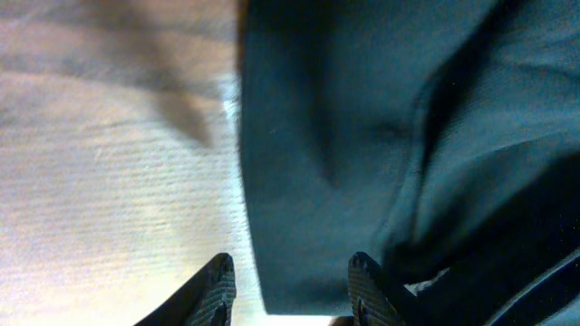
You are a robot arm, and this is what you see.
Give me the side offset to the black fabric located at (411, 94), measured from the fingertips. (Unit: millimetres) 42 millimetres right, approximately.
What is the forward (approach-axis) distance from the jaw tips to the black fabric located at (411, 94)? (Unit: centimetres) About 2.9 centimetres, forward only.
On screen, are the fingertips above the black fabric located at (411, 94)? No.
